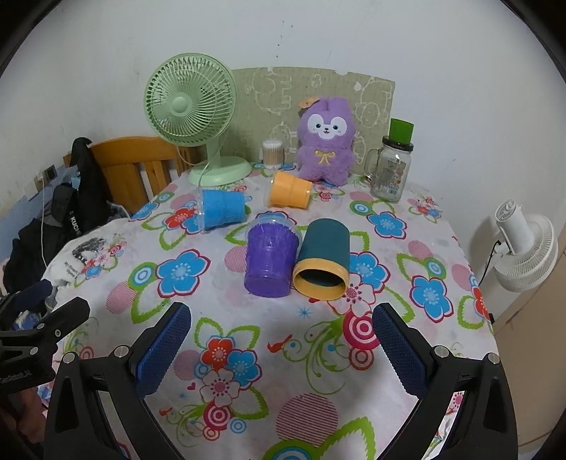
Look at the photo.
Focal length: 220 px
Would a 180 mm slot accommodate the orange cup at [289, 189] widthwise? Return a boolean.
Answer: true
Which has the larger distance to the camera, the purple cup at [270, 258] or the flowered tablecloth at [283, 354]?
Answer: the purple cup
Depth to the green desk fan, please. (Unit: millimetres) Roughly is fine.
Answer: 359 mm
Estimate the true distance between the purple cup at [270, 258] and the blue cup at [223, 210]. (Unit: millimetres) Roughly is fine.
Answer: 147 mm
